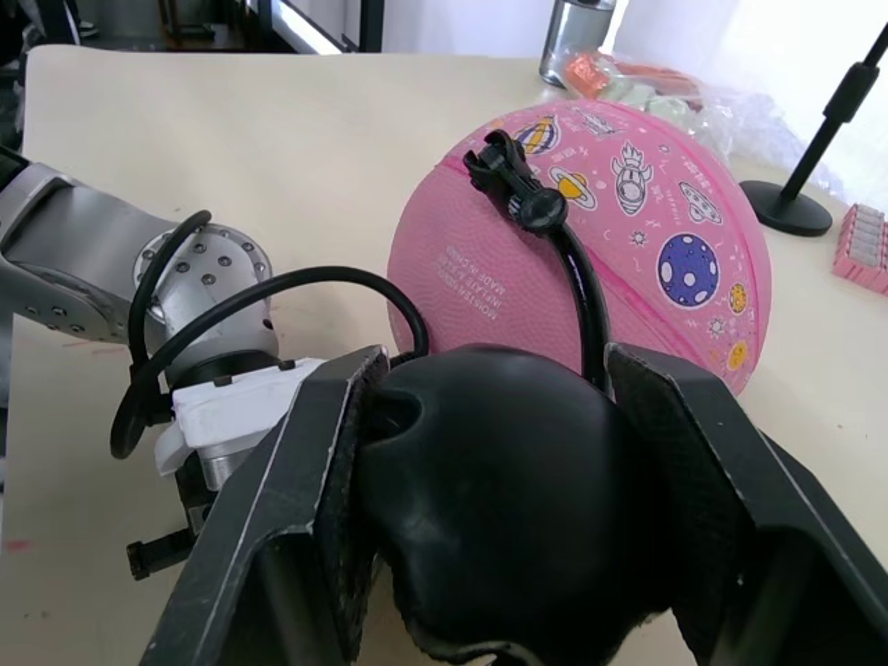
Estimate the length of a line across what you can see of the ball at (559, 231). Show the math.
True size ≈ 14.3 cm
Opposite edges: (404, 211), (767, 260)
Size in the image = √((767 - 404)² + (260 - 211)²) = 366 px
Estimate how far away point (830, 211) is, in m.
0.591
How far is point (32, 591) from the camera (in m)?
0.203
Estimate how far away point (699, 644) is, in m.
0.065
